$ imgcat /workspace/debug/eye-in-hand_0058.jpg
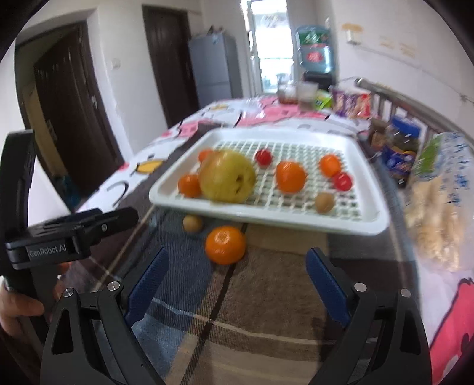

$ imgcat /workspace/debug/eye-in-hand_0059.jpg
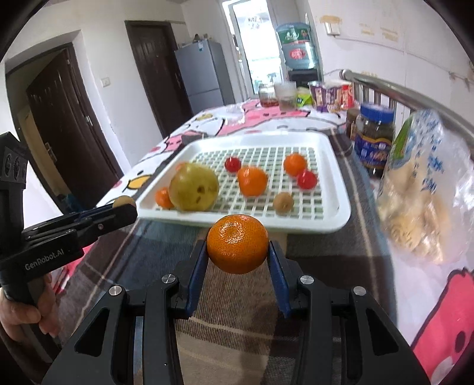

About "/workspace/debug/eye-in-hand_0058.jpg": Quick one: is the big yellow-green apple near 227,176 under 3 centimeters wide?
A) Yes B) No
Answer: B)
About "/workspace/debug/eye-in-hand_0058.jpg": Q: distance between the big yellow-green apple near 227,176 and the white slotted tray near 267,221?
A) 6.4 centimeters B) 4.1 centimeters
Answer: A)
